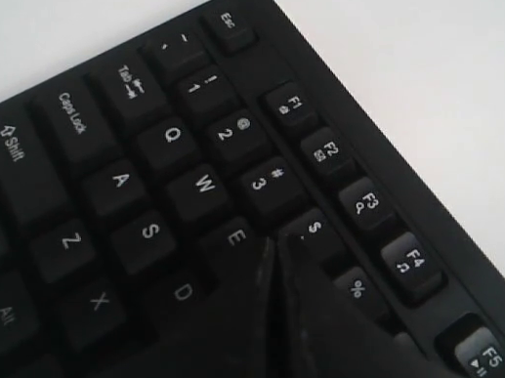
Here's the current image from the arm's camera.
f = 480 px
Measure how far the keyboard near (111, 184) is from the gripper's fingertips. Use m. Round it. I'd put it at 0.06m.
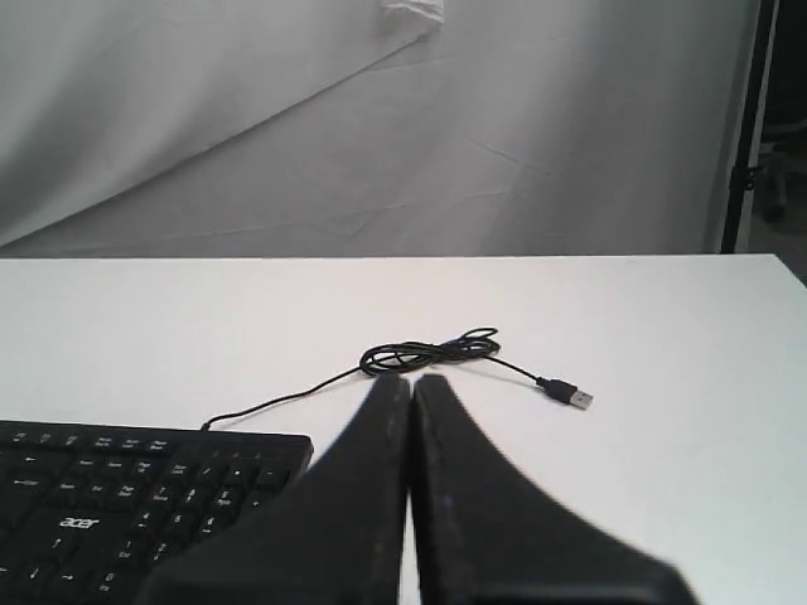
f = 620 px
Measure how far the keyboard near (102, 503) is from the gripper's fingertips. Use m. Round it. I'd put it at 0.30m.
